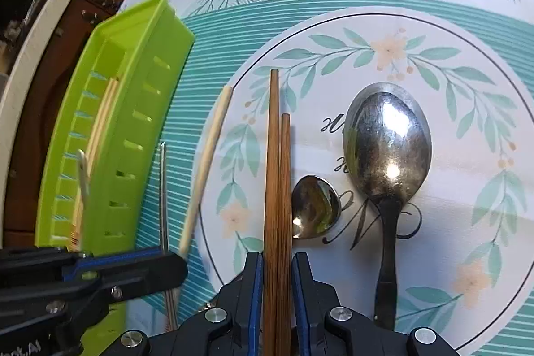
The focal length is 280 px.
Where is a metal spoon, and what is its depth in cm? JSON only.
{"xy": [316, 201], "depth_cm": 12.3}
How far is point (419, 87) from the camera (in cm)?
11.6
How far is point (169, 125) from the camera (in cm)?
18.2
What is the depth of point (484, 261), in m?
0.095
